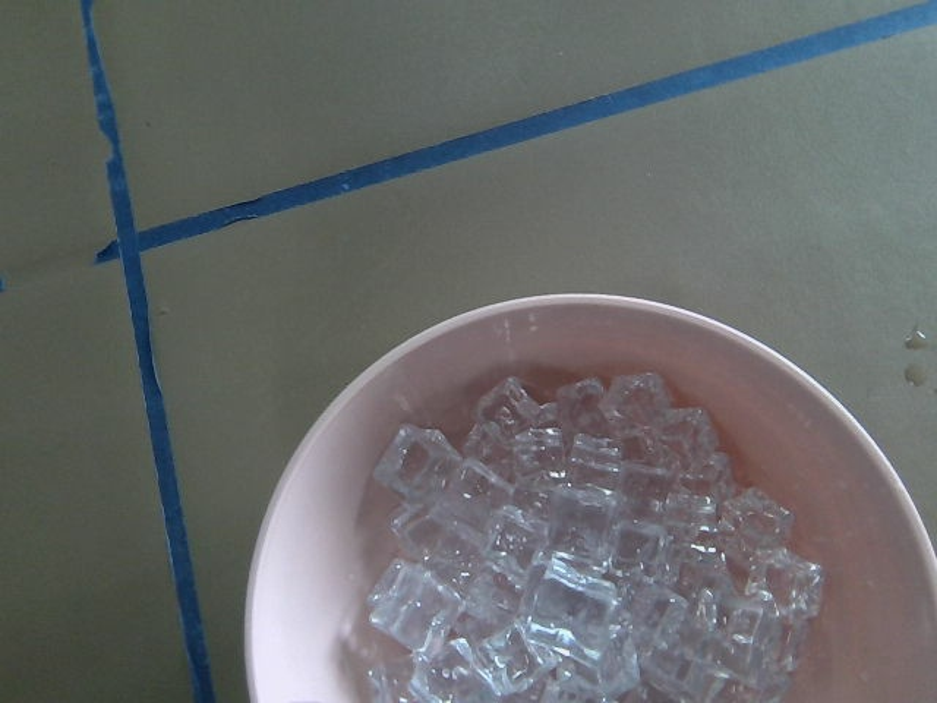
Q: Compared to 6 centimetres, is the ice located at column 415, row 607 wider?
A: no
Q: Let me know the depth of the ice located at column 415, row 607.
A: ~24.7 centimetres
